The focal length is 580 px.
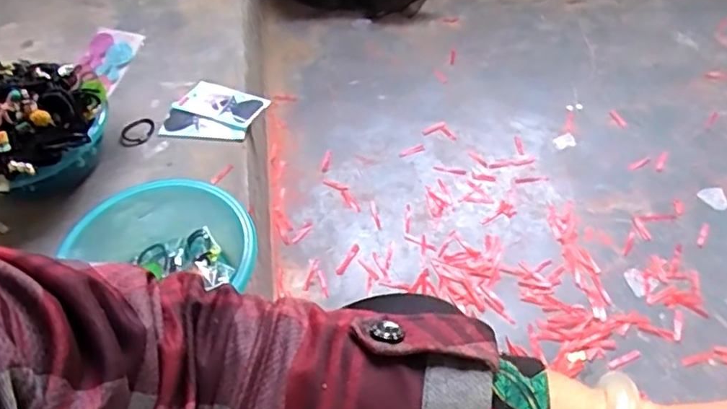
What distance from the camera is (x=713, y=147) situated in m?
1.061

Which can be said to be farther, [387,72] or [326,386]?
[387,72]

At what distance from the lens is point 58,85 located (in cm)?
78.8

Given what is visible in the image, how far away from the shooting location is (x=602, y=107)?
3.761 ft

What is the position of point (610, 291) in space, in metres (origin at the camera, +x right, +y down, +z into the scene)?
(0.375, 0.132, 0.883)

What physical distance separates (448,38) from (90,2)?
0.756 meters

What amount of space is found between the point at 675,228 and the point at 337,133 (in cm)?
62.3

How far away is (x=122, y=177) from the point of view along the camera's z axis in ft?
2.791

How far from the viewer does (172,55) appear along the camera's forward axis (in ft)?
3.380

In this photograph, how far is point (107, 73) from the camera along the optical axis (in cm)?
84.8

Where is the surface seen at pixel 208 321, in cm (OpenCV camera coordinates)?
(-7.7, 5.8, 28.6)

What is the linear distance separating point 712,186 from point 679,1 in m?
0.596

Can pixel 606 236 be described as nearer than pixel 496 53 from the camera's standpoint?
Yes

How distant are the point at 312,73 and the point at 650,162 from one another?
0.711 metres

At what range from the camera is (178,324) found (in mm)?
273

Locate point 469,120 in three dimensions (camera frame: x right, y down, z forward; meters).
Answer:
(0.210, -0.167, 1.142)

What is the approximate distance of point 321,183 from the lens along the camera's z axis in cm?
106.8

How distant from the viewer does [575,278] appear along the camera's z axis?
905mm

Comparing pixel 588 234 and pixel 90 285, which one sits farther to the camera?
pixel 588 234

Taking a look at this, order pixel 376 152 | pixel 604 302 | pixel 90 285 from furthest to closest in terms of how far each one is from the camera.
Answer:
pixel 376 152
pixel 604 302
pixel 90 285

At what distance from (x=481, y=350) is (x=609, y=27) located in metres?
1.265

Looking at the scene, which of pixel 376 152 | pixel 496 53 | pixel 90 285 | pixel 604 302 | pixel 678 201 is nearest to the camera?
pixel 90 285

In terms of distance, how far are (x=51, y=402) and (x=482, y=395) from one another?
0.569 ft
